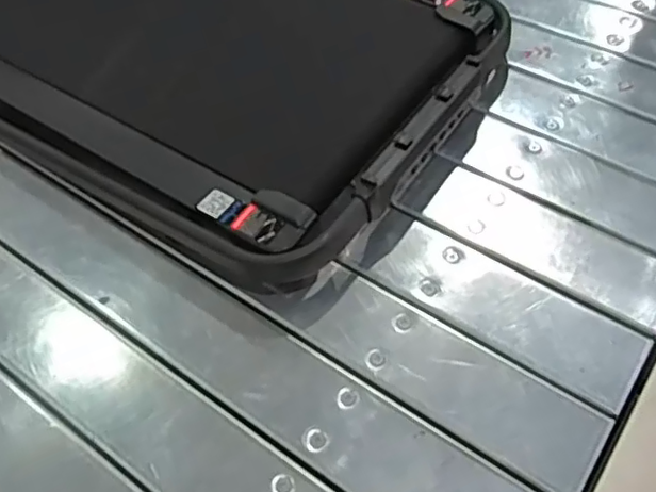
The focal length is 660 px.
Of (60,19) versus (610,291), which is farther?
(60,19)

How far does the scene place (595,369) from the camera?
0.659 m

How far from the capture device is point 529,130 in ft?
2.840

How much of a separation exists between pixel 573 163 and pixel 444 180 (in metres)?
0.167

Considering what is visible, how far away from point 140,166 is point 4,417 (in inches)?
11.88

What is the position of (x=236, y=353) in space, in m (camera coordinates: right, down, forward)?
(-0.094, 0.113, 0.728)

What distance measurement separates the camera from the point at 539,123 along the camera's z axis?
0.872 metres

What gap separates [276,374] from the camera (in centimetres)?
70.6

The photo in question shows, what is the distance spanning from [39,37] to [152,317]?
62.6cm

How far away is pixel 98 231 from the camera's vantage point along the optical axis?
2.872 feet

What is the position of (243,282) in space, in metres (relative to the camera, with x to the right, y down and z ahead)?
(-0.091, 0.040, 0.753)

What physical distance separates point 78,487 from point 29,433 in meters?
0.083

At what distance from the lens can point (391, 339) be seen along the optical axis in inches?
27.78

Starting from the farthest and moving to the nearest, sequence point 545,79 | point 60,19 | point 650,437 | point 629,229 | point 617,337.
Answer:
1. point 60,19
2. point 545,79
3. point 629,229
4. point 617,337
5. point 650,437

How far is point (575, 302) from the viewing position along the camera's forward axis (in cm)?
71.3

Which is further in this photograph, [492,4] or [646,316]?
[492,4]

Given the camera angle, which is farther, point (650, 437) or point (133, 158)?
point (133, 158)

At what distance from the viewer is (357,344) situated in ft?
2.323

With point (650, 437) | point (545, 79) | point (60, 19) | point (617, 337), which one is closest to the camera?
point (650, 437)

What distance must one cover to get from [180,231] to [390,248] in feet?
0.802

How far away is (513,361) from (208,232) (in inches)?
14.17

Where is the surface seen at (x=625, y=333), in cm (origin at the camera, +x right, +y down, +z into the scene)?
(31.6, 9.3, 67.9)

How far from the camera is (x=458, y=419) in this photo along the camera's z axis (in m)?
0.652
